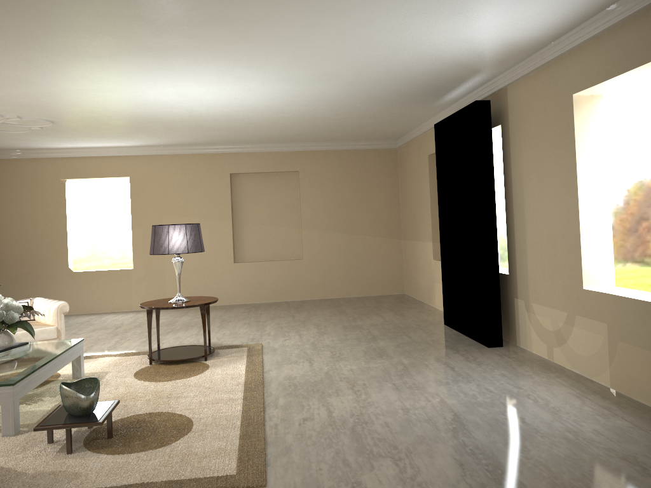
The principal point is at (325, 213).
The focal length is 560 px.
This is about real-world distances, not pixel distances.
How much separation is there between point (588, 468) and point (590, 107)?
242cm

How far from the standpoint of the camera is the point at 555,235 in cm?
417

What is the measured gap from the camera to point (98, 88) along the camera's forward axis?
15.7ft

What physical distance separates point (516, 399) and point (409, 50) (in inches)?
97.6

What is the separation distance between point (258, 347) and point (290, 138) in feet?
12.0

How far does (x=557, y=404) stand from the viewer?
3.34m

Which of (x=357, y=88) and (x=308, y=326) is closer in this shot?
(x=357, y=88)

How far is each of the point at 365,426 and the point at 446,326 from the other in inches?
115

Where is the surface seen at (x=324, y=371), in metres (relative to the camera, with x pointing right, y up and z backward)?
(-0.01, -1.21, -4.33)

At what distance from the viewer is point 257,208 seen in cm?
854

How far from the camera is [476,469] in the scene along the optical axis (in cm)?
253

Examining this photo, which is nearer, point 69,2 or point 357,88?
point 69,2

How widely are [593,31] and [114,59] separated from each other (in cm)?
321

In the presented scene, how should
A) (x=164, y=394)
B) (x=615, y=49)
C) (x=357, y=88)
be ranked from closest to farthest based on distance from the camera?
(x=615, y=49) → (x=164, y=394) → (x=357, y=88)

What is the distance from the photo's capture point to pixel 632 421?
3017mm

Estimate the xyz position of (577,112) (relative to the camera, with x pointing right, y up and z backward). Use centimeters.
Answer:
(173, 70, -387)

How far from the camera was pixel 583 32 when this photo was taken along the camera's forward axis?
364 cm

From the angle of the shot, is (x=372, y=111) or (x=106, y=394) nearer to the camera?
(x=106, y=394)

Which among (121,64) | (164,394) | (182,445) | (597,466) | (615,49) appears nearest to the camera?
(597,466)

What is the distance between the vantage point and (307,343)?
5373mm

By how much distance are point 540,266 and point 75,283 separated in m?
6.42

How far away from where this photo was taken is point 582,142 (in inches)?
152

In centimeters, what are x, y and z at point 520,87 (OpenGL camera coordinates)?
(160, 104, -463)
